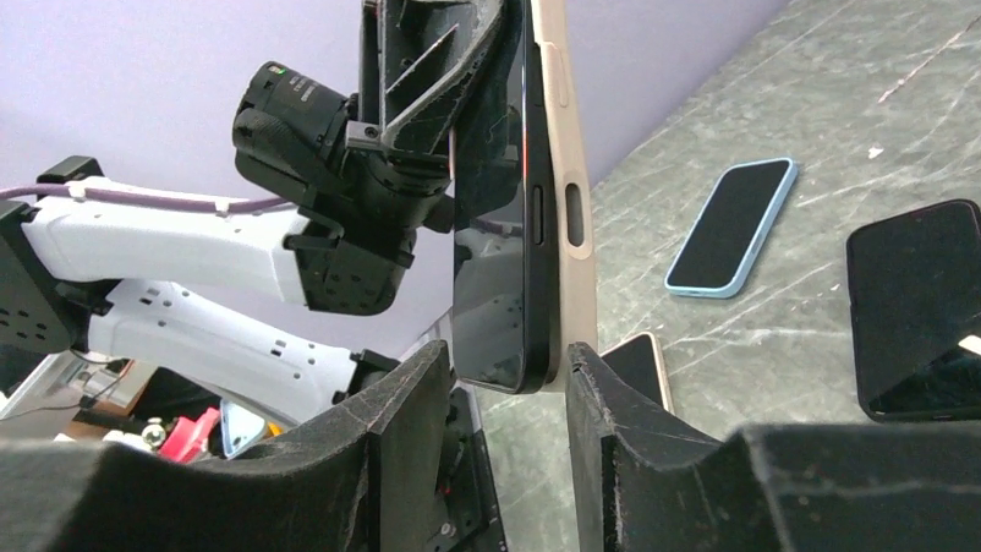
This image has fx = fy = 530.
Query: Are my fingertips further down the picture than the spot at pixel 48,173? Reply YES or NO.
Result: YES.
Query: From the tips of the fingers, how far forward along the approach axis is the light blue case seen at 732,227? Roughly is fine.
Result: 0.26m in the pointing direction.
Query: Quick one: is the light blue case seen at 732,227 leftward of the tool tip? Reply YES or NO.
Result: NO.
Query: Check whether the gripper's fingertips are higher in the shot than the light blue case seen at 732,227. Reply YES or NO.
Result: NO.
